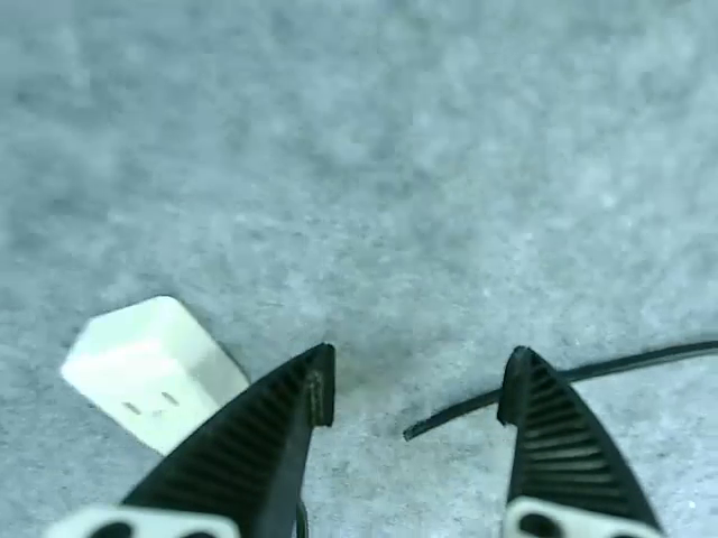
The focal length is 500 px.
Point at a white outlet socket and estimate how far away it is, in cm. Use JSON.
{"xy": [143, 359], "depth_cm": 12.6}
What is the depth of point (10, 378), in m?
0.15
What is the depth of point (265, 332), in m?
0.14
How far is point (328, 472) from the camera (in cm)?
18.7
